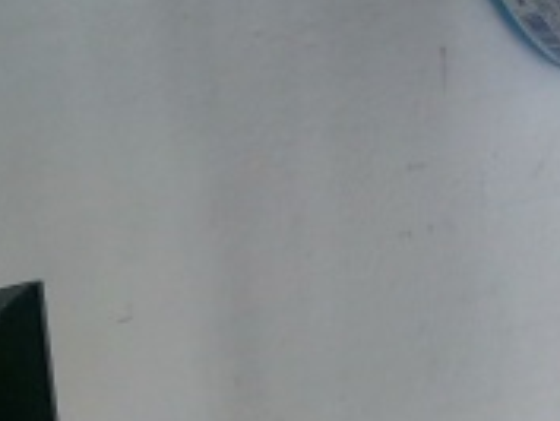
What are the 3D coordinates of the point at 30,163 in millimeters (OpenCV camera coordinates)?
(-91, -17, 248)

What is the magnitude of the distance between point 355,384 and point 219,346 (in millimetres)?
61

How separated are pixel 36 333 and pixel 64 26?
0.548 feet

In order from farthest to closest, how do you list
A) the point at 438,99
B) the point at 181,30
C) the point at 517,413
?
the point at 517,413 > the point at 438,99 > the point at 181,30

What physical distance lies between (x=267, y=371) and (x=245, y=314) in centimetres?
2.7

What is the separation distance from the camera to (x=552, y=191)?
11.40 inches

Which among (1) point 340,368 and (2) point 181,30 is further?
(1) point 340,368

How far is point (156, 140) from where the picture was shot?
25.5cm

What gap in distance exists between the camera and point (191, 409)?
10.87 inches

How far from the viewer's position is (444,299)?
0.289 m

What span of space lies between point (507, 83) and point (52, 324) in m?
0.201

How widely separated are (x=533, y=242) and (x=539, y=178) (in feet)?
0.086

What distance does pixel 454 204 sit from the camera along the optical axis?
11.12 inches

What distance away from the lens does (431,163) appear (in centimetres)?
27.8

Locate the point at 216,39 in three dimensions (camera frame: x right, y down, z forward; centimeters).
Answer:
(-2.3, -6.1, 25.4)

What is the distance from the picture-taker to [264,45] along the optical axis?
0.258 meters

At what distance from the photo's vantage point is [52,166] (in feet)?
0.820

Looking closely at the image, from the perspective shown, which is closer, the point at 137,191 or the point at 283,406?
the point at 137,191

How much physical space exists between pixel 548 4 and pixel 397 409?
16.8 cm

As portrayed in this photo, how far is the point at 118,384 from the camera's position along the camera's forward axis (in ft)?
0.881

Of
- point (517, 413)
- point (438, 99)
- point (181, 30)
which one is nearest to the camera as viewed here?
point (181, 30)

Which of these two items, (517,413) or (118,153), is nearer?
(118,153)

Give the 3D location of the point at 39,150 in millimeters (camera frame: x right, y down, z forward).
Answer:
(-87, -22, 248)
